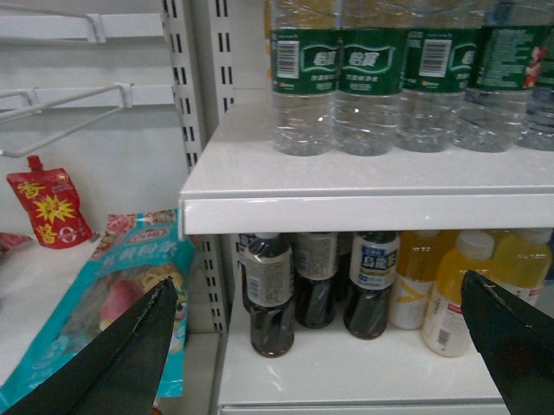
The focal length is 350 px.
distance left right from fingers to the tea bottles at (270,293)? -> The horizontal offset in the image from the tool tip to the tea bottles at (270,293) is 2.5 cm to the left.
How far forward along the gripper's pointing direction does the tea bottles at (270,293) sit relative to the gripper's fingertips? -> Counting only the direction the gripper points, the tea bottles at (270,293) are ahead of the jaw tips by 25.0 cm.
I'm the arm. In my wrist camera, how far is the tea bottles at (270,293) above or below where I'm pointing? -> From the hand camera's perspective, the tea bottles at (270,293) are offset from the gripper centerline by 23.7 cm down.
